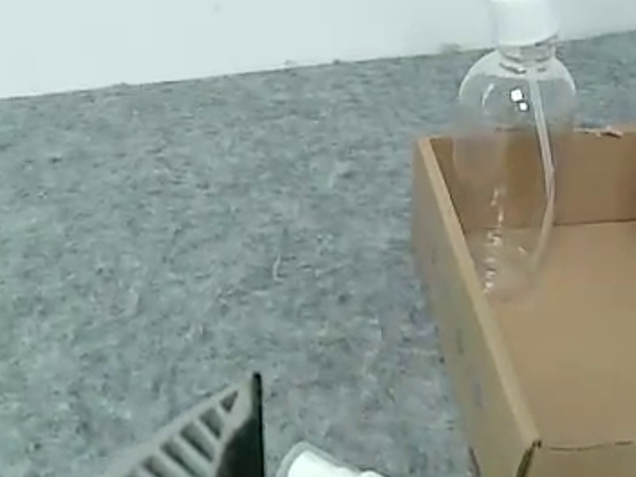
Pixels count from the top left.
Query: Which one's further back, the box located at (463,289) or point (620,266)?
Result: Of the box located at (463,289) and point (620,266), the one sitting further away is point (620,266).
